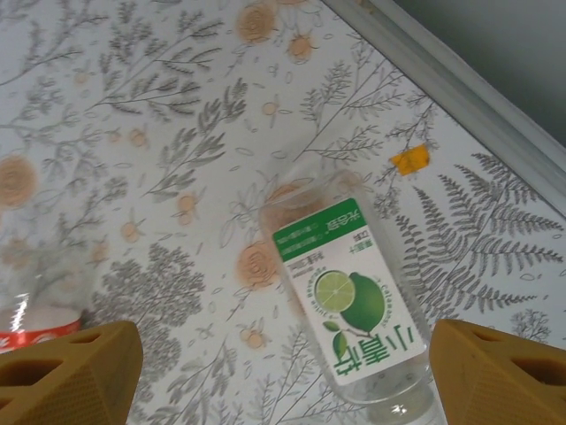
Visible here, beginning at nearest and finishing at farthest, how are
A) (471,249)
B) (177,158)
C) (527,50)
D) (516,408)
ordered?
(516,408)
(471,249)
(177,158)
(527,50)

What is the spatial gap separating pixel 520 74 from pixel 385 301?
0.243 m

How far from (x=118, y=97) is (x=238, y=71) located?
9.3cm

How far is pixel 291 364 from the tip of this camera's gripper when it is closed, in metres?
0.158

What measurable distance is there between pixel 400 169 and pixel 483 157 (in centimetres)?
5.4

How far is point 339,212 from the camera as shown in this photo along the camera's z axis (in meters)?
0.197

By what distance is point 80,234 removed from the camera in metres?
0.257

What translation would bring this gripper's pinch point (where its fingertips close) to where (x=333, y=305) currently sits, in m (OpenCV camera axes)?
(0.027, 0.018, 0.100)

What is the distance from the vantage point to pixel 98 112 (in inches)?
10.25

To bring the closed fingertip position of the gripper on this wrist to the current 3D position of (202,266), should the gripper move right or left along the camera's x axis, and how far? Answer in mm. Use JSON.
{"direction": "left", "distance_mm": 58}

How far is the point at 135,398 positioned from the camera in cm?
24.6

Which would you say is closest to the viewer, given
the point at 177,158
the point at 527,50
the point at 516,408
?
the point at 516,408

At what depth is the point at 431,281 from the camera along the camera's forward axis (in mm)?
228

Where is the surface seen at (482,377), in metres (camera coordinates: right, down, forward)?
(0.041, 0.034, 0.071)

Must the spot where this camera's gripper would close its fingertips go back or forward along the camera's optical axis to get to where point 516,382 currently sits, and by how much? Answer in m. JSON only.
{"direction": "back", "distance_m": 0.032}

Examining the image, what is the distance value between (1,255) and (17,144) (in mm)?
86

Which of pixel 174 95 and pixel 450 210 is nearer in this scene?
pixel 450 210

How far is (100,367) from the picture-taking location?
0.247ft

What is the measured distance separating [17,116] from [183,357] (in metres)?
0.224

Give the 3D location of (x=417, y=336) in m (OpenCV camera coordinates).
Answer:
(0.073, 0.067, 0.188)

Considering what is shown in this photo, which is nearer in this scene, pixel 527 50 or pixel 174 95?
pixel 174 95

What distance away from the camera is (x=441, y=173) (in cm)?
23.1

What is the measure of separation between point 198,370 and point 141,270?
82 millimetres

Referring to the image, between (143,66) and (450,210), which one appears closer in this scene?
(450,210)

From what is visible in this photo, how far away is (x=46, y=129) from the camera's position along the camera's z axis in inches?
10.41

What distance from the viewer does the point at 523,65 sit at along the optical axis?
28.7 centimetres

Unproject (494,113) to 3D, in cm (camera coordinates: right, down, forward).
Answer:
(14.3, -6.6, 23.3)
